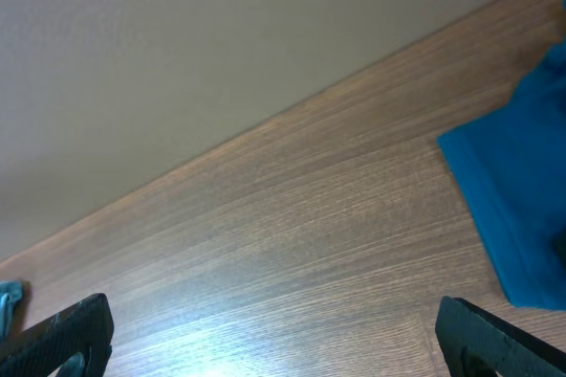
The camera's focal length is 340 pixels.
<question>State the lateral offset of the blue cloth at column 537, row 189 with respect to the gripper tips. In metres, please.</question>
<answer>0.206 to the right</answer>
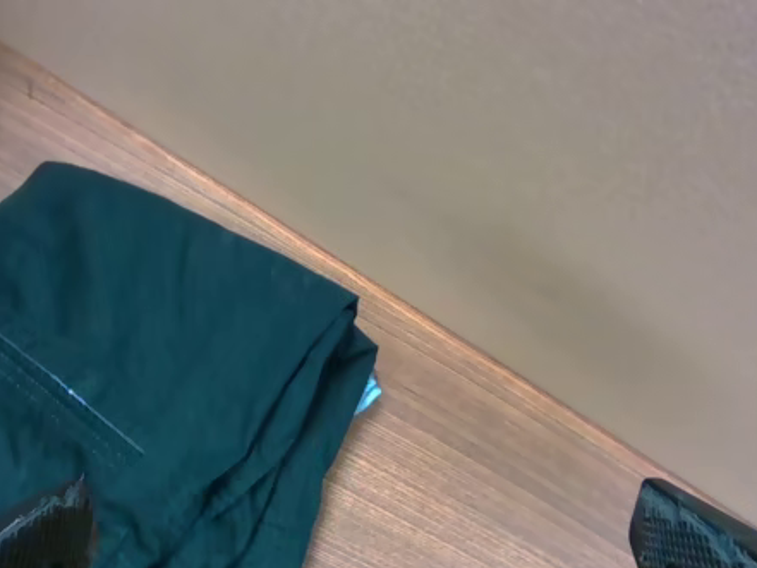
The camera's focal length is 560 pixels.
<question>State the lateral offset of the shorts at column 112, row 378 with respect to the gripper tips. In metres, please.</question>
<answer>0.164 to the left</answer>
